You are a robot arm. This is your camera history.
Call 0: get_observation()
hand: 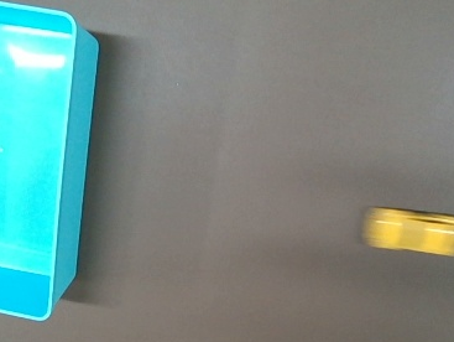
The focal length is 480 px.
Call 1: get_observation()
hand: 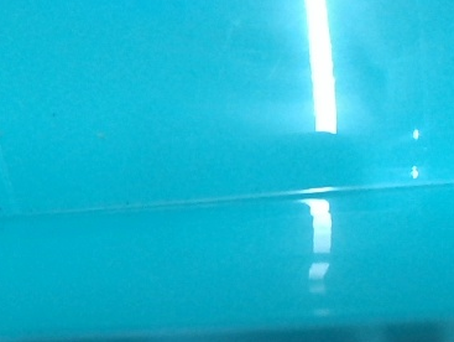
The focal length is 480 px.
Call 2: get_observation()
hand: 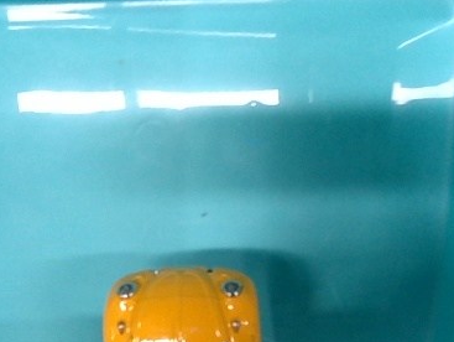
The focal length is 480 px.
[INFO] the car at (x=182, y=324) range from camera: 130 millimeters
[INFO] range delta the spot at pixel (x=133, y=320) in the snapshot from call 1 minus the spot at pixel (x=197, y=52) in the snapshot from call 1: -85 millimeters
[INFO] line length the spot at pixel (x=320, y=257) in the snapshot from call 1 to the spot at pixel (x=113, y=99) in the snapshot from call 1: 88 millimeters
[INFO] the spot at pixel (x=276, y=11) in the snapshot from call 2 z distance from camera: 177 millimeters
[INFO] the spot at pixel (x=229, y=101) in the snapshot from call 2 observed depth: 183 millimeters
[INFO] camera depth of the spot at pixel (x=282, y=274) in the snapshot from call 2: 188 millimeters
